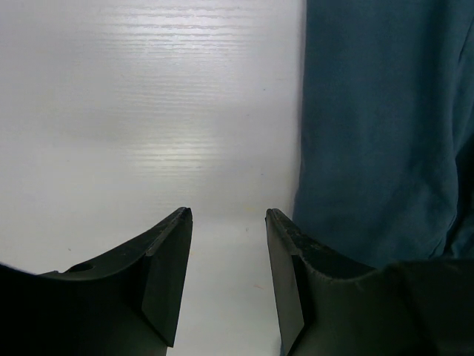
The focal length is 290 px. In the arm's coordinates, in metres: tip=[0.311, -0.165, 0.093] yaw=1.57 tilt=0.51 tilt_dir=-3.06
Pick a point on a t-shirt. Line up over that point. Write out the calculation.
T-shirt: at (385, 133)
Spot straight below the gripper: (236, 164)
Gap right in the picture ≈ 0.106 m
Gap up in the picture ≈ 0.025 m
Picture right, in the arm's axes = (cos(yaw), sin(yaw)) = (cos(1.57), sin(1.57)) = (0.001, 1.000)
Picture up, in the arm's axes = (-sin(yaw), cos(yaw)) = (-1.000, 0.001)
Move = gap right × picture right + gap up × picture up = 0.106 × (0.001, 1.000) + 0.025 × (-1.000, 0.001) = (-0.025, 0.106) m
Goal = tip + move = (0.311, -0.165) + (-0.025, 0.106) = (0.286, -0.059) m
Length of the move = √((-0.025)² + 0.106²) = 0.109 m
Already lined up (within 0.02 m)? 0.109 ≥ 0.02, so no
